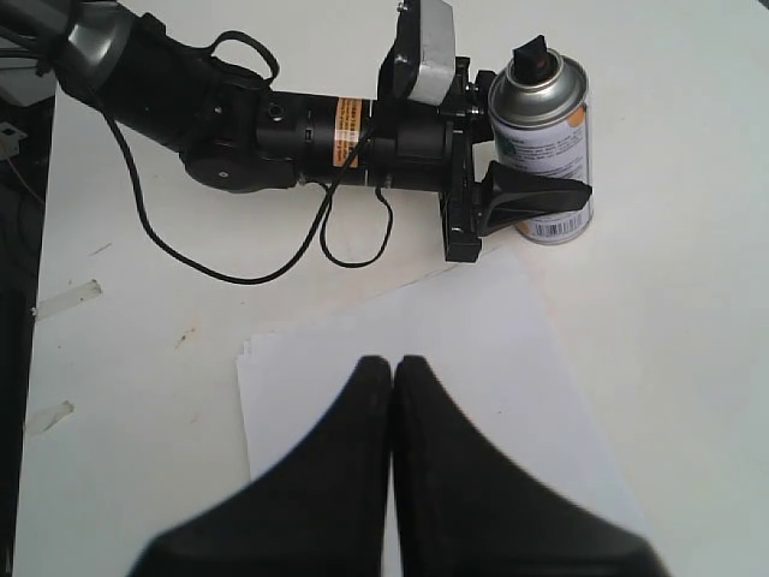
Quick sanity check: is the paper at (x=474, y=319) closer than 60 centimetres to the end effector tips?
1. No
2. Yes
2
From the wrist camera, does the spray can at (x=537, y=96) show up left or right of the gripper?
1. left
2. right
2
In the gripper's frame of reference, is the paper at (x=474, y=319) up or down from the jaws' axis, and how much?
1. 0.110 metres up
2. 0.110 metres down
2
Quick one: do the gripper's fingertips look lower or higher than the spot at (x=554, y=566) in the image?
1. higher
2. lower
1
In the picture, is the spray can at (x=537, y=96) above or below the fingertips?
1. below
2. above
2
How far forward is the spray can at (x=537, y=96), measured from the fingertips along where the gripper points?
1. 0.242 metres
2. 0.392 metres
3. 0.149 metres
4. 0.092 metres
1
